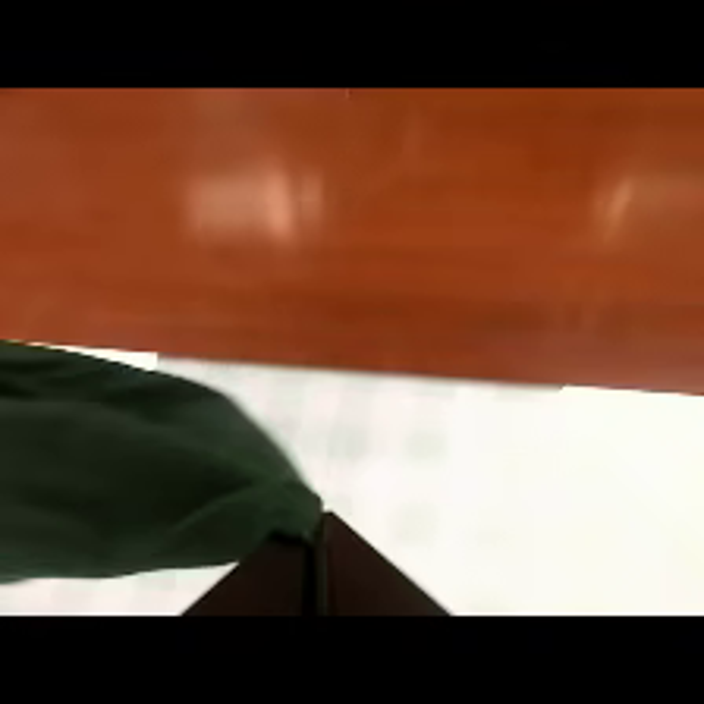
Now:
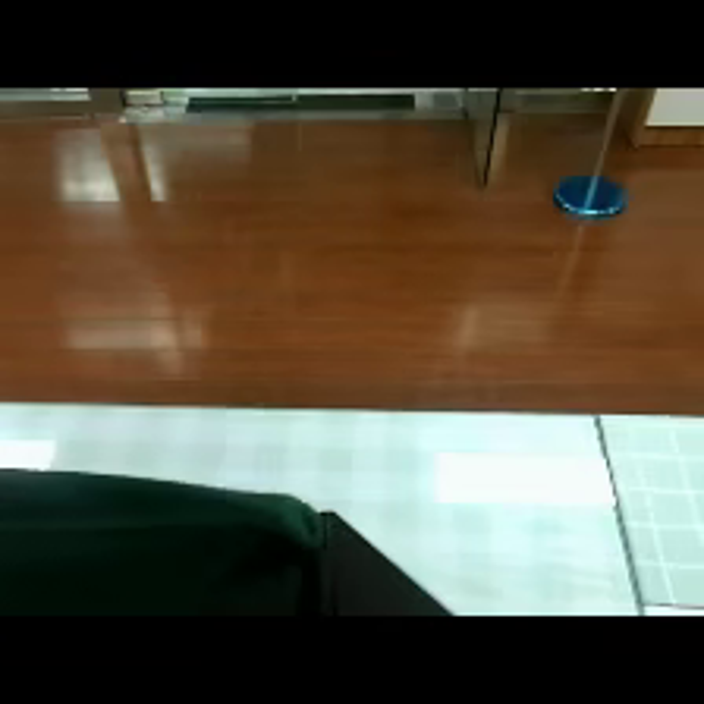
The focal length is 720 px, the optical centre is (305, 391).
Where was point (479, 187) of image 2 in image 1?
out of view
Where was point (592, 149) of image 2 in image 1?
out of view
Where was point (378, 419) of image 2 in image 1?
[489, 401]
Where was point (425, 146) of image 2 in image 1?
out of view
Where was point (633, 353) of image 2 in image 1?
out of view
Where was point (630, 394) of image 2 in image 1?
out of view
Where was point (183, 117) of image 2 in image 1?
out of view
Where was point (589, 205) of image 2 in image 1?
out of view
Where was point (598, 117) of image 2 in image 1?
out of view
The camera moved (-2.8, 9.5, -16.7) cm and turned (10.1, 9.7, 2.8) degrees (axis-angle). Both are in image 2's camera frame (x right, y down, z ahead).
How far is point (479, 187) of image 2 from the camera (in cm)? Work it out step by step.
In image 1: out of view, so can't triangulate
Depth by eye ≈ 126.7 cm
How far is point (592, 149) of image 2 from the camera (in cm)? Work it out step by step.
In image 1: out of view, so can't triangulate
Depth by eye ≈ 132.9 cm
